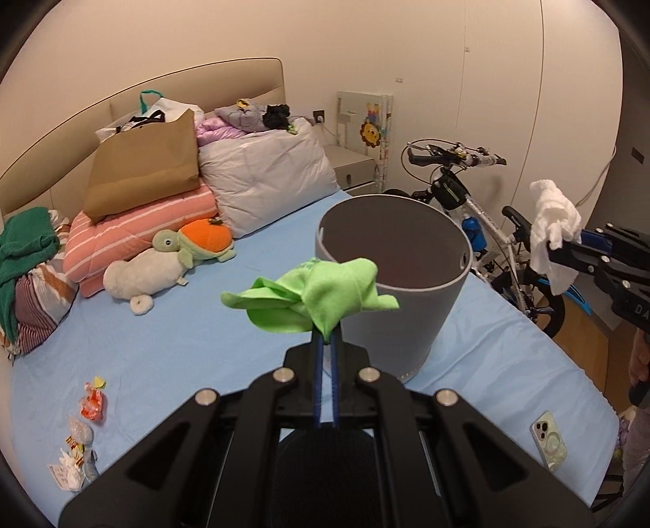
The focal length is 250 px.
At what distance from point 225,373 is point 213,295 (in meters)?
0.232

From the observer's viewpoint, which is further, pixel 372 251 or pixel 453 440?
pixel 372 251

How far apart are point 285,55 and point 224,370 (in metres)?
1.500

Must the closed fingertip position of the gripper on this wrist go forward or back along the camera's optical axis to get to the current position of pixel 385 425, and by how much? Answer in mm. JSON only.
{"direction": "back", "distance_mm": 74}

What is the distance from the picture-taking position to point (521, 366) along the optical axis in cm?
42.4

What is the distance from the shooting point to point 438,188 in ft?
2.925

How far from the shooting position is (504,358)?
0.450 meters

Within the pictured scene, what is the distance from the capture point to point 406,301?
0.844ft

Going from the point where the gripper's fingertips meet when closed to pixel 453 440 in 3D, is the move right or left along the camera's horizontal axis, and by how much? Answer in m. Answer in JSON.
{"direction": "right", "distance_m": 0.033}

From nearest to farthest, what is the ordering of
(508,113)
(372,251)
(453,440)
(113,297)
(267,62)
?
(453,440), (372,251), (113,297), (508,113), (267,62)

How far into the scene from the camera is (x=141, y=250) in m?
0.613

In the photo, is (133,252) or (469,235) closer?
(133,252)

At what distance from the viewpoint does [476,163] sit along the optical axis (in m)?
0.727

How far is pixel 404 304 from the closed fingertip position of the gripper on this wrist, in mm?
154

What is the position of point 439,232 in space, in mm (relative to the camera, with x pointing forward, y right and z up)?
(390, 190, 54)

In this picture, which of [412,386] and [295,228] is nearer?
[412,386]

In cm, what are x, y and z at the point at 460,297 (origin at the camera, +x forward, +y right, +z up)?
(59.6, 35.8, -8.9)

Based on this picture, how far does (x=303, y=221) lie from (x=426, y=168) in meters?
0.883

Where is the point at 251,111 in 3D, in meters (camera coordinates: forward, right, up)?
(0.720, -0.261, 0.530)

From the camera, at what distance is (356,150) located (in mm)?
1550

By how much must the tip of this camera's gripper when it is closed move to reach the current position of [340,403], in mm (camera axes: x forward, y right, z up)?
(-62, 5, -8)

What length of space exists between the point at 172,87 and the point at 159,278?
34.59 inches

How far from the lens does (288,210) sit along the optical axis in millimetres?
867

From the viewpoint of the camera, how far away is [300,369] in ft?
0.279

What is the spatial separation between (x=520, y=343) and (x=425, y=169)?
1121mm

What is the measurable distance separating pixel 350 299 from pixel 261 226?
0.763 metres

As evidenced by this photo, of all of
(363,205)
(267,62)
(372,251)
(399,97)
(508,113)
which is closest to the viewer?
(363,205)
